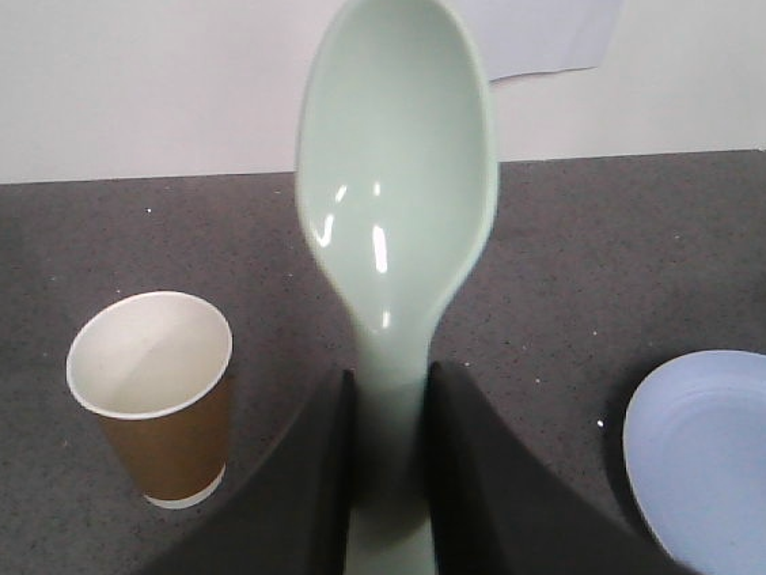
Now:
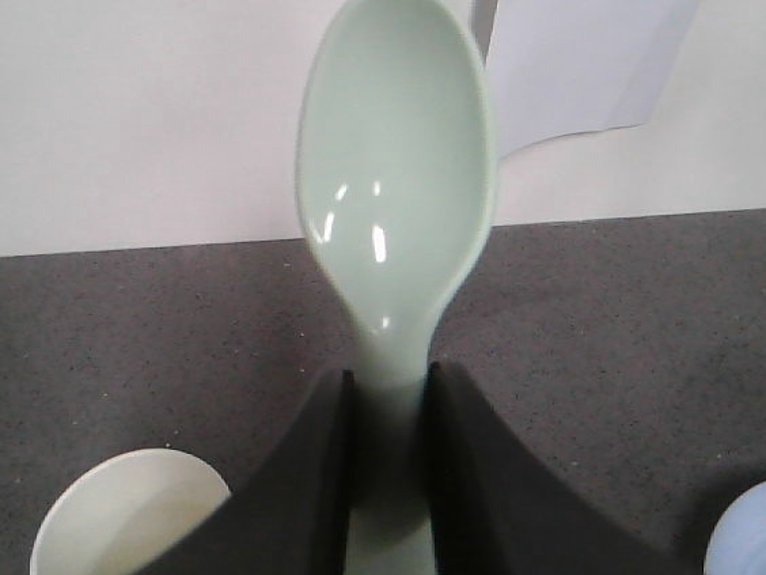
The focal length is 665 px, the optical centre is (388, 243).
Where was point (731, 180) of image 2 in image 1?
[678, 123]
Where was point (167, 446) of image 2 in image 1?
hidden
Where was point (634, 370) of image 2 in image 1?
[582, 278]
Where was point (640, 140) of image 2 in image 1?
[593, 84]
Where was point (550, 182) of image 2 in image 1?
[514, 123]
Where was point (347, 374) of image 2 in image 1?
on the gripper
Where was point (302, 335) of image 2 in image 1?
[291, 249]
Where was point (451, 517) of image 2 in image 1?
on the gripper
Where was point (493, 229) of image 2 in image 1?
hidden
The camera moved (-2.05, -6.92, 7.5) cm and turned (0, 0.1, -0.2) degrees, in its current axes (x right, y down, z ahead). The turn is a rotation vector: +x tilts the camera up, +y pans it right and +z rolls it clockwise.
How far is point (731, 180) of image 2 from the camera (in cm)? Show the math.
In image 1: (678, 123)
Lens distortion: small
With the camera's turn undone = (678, 123) rotated by (0, -0.1, 0.2) degrees = (677, 124)
Parallax in y = 124 - 180 = -56 px
Pixels from centre = 124 - 243 = -119 px
Depth = (focal length * move down - pixels from centre * move ahead) / parallax = (665 * (-6.92) - (-119) * 7.5) / (-56) = (-4601.8 - (-892.5)) / (-56) = -3709.3 / (-56) = 66.2 cm
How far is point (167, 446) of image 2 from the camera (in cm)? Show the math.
In image 1: hidden, so can't triangulate
Depth ~ 45.8 cm
